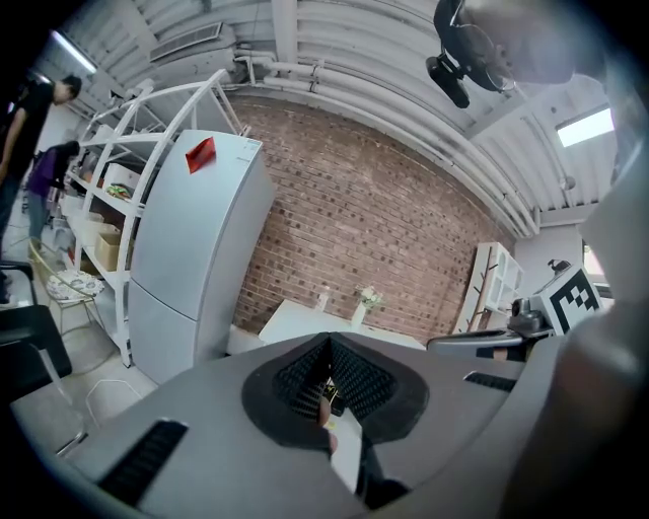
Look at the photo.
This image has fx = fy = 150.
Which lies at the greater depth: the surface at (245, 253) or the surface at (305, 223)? The surface at (305, 223), I'd say.
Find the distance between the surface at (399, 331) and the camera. Estimated at 1.24 metres.
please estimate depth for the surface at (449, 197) The surface at (449, 197) sits about 1.31 metres away.
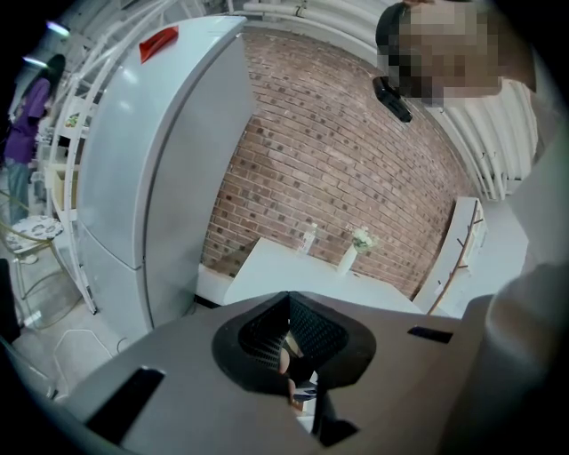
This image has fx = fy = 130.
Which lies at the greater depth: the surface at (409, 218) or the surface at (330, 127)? The surface at (409, 218), I'd say.
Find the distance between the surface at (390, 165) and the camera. Estimated at 0.80 metres.
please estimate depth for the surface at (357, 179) The surface at (357, 179) sits about 0.81 metres away.
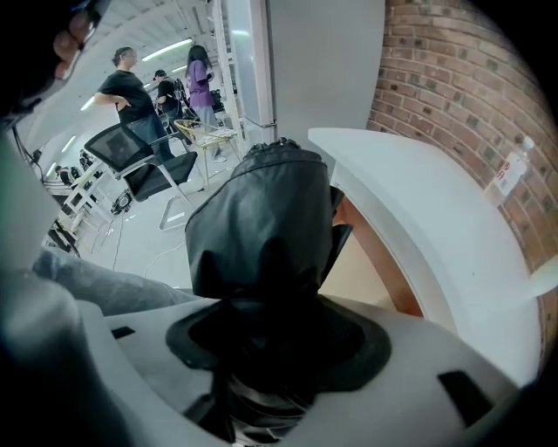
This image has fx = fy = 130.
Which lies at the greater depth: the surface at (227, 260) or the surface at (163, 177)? The surface at (163, 177), I'd say.
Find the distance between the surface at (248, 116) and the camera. Estimated at 0.49 metres.
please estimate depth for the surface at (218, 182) The surface at (218, 182) sits about 1.32 metres away.
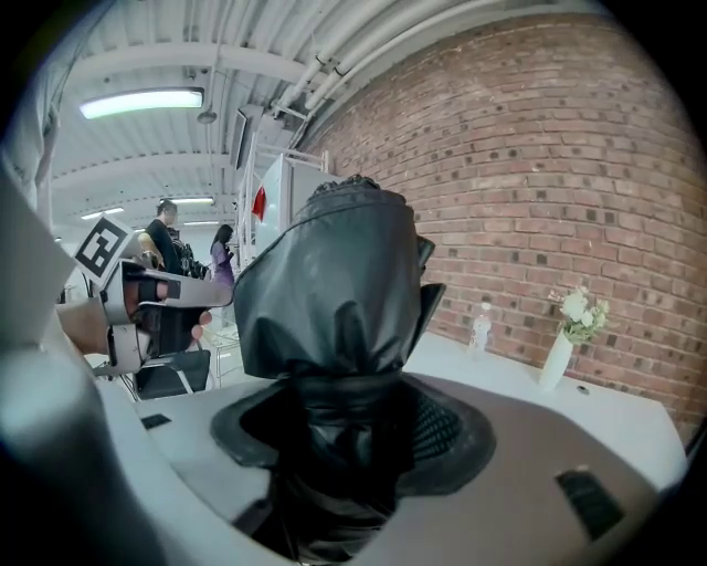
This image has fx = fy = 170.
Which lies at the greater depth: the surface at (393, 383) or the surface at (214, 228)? The surface at (214, 228), I'd say.
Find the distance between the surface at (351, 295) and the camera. Estimated at 0.08 metres.
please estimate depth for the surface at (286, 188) The surface at (286, 188) sits about 0.55 metres away.
